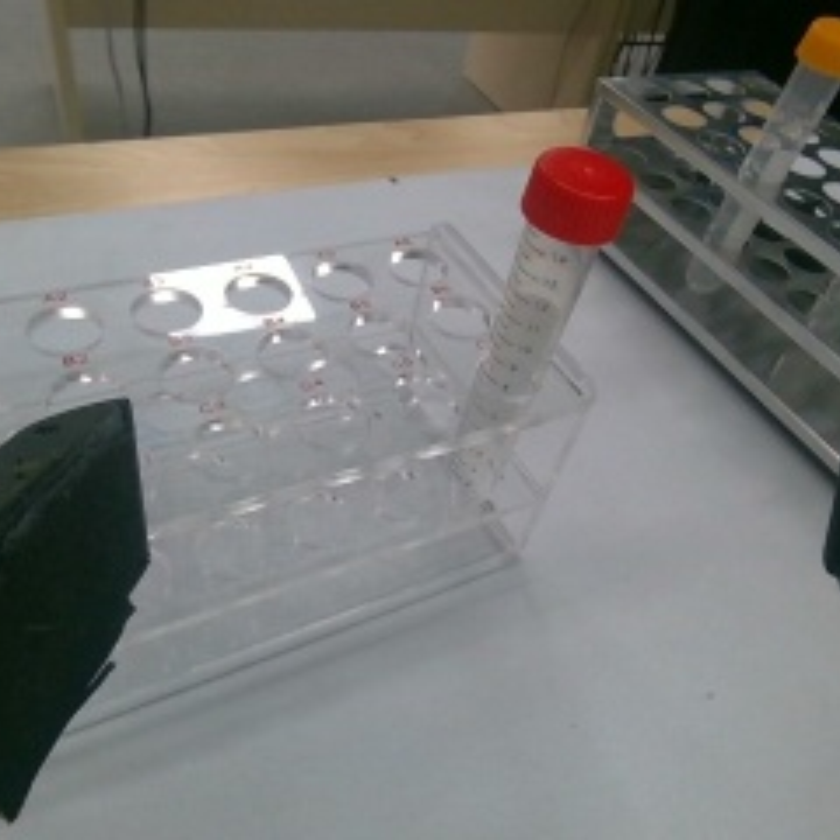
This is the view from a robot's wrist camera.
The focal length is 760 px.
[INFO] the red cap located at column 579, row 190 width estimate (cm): 2.0
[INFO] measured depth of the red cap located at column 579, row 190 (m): 0.146
